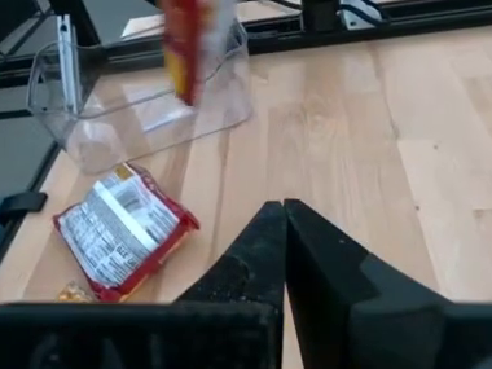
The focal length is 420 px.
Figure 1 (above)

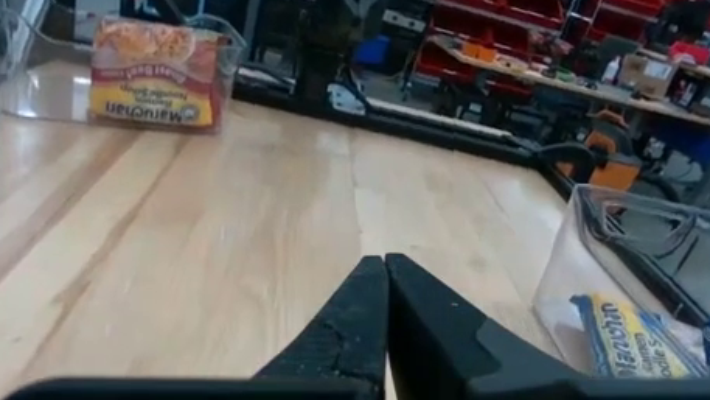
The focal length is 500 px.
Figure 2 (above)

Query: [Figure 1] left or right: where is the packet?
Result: left
